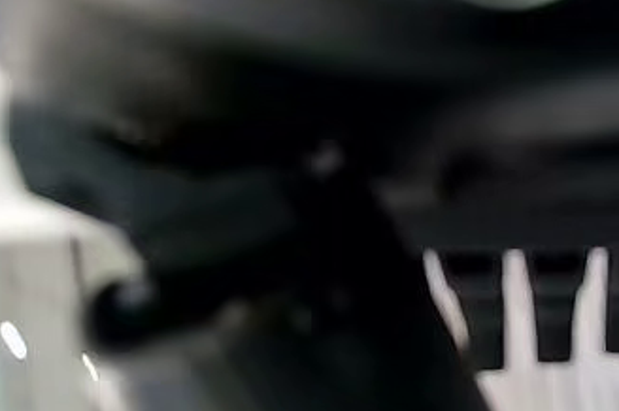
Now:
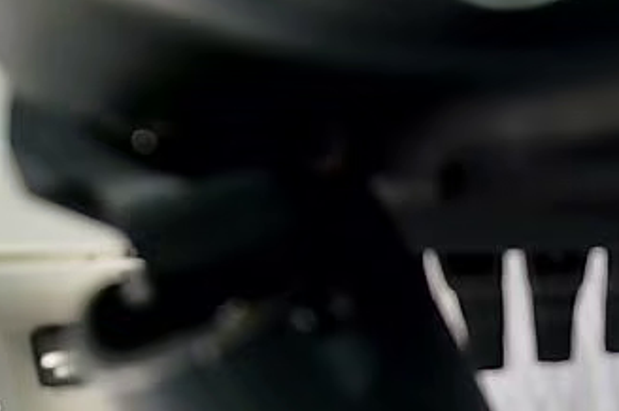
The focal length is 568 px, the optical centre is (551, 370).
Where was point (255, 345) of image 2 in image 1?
on the gripper
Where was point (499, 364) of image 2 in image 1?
on the gripper
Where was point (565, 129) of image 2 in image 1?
on the gripper
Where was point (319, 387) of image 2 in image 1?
on the gripper
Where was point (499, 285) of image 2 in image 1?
on the gripper
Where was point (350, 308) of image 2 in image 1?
on the gripper
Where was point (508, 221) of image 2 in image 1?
on the gripper
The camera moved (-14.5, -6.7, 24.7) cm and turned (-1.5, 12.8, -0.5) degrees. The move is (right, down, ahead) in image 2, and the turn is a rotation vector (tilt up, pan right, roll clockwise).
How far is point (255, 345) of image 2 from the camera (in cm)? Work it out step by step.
Match in image 1: it moves with the camera, so can't triangulate
Estimated depth ≈ 6.2 cm
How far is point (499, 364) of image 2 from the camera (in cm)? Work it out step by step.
Match in image 1: it moves with the camera, so can't triangulate
Estimated depth ≈ 16.6 cm
